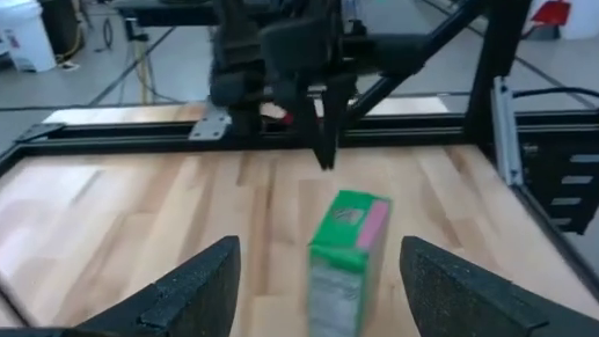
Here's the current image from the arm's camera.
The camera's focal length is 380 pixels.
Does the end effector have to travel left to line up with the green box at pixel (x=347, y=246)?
No
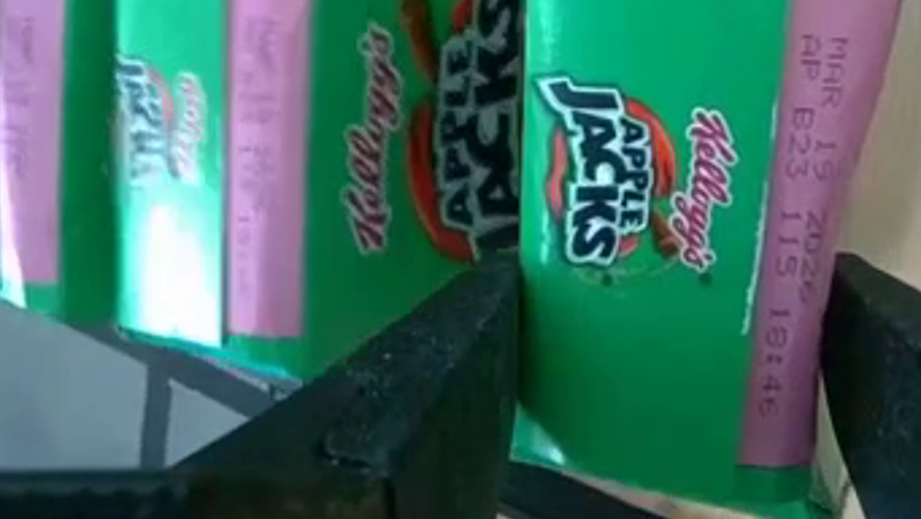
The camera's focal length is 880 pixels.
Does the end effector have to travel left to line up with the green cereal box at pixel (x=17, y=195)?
Yes
